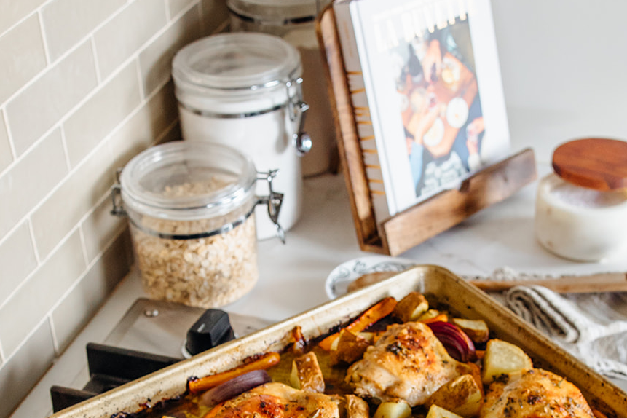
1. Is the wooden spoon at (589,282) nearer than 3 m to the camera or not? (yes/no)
Yes.
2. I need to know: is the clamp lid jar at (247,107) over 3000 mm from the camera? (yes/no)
No.
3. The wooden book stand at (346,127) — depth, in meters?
1.318 m.
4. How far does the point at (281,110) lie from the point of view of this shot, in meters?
1.351 m.
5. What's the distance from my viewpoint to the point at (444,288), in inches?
47.9 in.
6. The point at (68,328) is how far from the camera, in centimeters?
128.3 cm.
